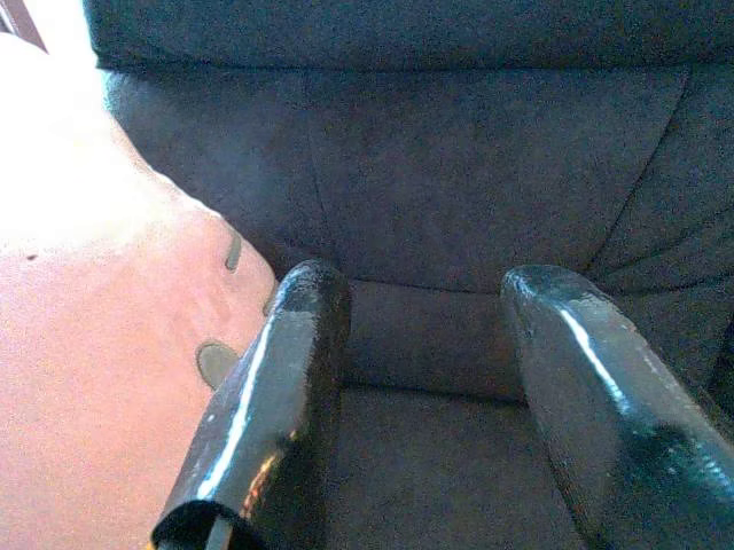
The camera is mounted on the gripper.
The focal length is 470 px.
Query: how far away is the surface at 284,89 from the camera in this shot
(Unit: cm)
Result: That's 40.5 cm.
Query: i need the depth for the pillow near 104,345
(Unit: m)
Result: 0.216 m from the camera.
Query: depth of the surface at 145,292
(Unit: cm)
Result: Estimated at 23.9 cm.
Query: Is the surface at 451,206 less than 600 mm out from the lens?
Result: yes
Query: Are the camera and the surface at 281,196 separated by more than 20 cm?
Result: yes
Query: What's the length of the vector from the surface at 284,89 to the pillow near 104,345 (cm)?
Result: I get 27.3 cm.
